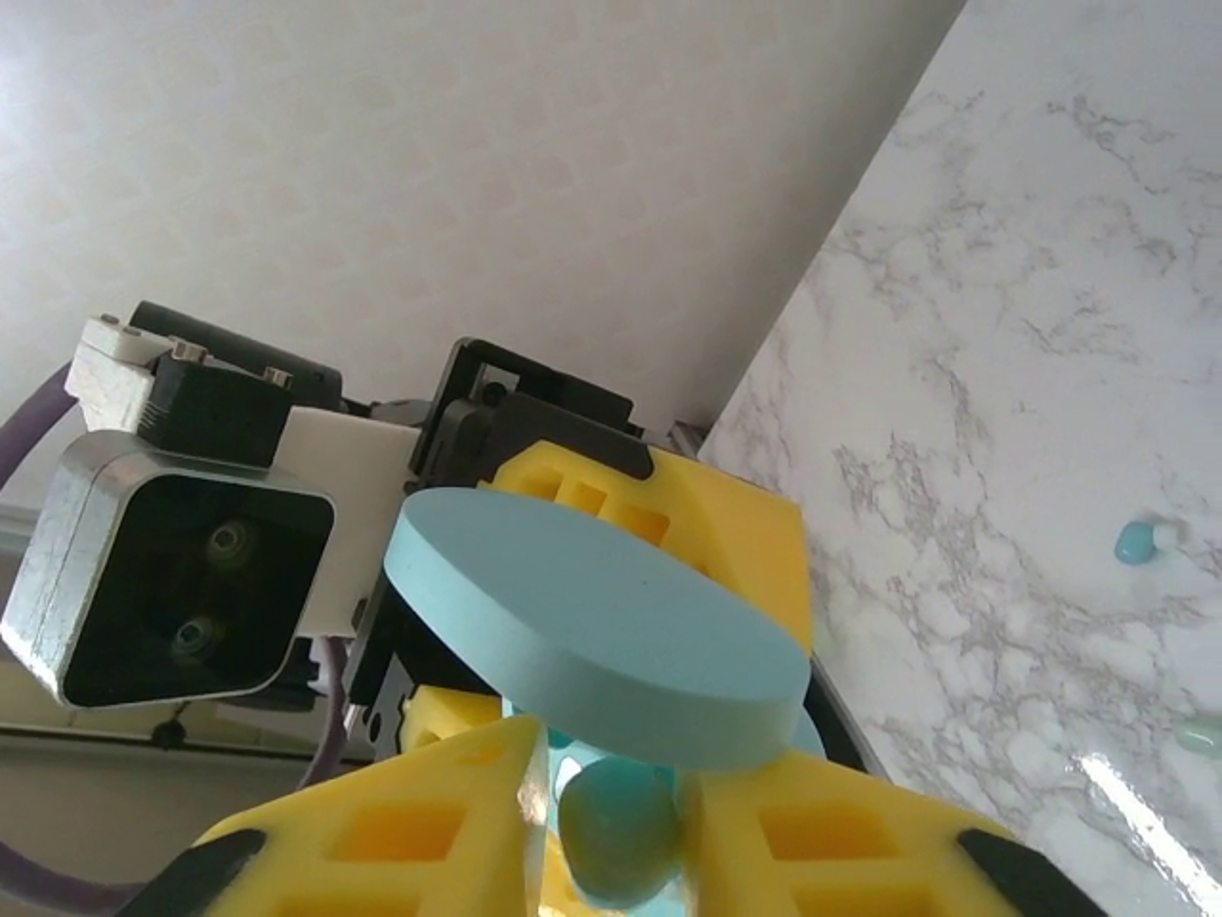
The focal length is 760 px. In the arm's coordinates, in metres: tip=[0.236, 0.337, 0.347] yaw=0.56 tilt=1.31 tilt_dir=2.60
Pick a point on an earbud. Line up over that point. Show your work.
Earbud: at (615, 831)
Spot straight below the gripper: (614, 750)
Gap right in the image ≈ 0.007 m
Gap up in the image ≈ -0.010 m
Image right, in the arm's axes = (cos(yaw), sin(yaw)) = (cos(0.56), sin(0.56)) = (0.847, 0.531)
Image up, in the arm's axes = (-sin(yaw), cos(yaw)) = (-0.531, 0.847)
Move = gap right * image right + gap up * image up = 0.007 * (0.847, 0.531) + (-0.010) * (-0.531, 0.847) = (0.011, -0.005) m
New position = tip + move = (0.236, 0.337) + (0.011, -0.005) = (0.247, 0.332) m
Length of the move = sqrt(0.011^2 + (-0.005)^2) = 0.012 m
Lined up before moving (within 0.02 m)? 0.012 < 0.02, so yes
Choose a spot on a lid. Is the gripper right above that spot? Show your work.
Lid: at (594, 619)
Spot straight below the gripper: (614, 750)
Gap right in the image ≈ 0.020 m (measured in the arm's xy plane; from this camera angle, the point appears left of the landing spot)
Gap up in the image ≈ 0.007 m
Image right, in the arm's axes = (cos(yaw), sin(yaw)) = (cos(0.56), sin(0.56)) = (0.847, 0.531)
Image up, in the arm's axes = (-sin(yaw), cos(yaw)) = (-0.531, 0.847)
Move = gap right * image right + gap up * image up = 0.020 * (0.847, 0.531) + 0.007 * (-0.531, 0.847) = (0.013, 0.017) m
New position = tip + move = (0.236, 0.337) + (0.013, 0.017) = (0.249, 0.354) m
Length of the move = sqrt(0.013^2 + 0.017^2) = 0.021 m
Lined up (within 0.02 m)? 0.021 >= 0.02, so no
